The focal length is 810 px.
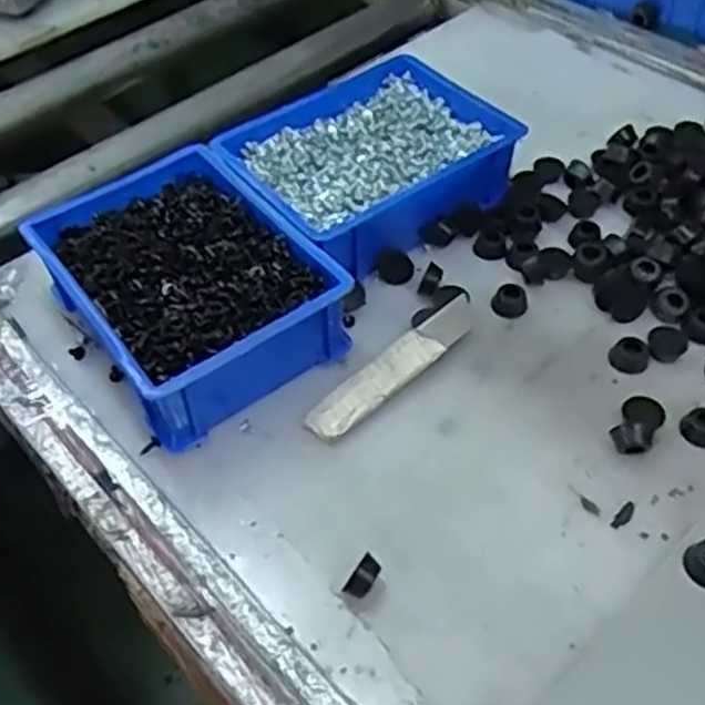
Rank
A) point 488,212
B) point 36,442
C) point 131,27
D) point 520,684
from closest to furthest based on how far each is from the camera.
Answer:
point 520,684, point 36,442, point 488,212, point 131,27

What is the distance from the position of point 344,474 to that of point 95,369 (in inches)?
7.47

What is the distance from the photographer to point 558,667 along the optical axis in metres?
0.405

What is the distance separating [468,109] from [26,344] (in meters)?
0.374

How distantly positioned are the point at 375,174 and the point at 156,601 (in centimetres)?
33.7

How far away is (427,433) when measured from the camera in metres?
0.496

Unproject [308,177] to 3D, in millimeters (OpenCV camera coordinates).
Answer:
(-33, -132, 604)

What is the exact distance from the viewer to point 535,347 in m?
0.539

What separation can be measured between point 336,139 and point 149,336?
0.791 feet

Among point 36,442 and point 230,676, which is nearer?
point 230,676

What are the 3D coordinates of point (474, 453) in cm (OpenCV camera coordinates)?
(7.3, 6.1, 48.7)

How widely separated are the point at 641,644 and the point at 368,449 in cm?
18.1

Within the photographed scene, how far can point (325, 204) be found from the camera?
0.573 metres

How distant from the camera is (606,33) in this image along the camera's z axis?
2.624 ft

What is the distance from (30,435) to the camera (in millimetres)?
509

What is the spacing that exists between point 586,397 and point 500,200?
0.644 ft

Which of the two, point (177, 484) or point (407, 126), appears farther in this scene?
point (407, 126)

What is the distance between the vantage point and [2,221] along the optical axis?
2.231 feet

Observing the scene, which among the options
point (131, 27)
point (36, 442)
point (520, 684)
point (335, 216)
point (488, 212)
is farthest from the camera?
point (131, 27)

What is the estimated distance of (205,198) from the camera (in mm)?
568

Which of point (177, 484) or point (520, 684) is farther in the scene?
point (177, 484)

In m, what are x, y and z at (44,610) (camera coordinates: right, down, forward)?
(-0.511, 0.428, 1.339)

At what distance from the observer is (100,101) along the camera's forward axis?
858mm
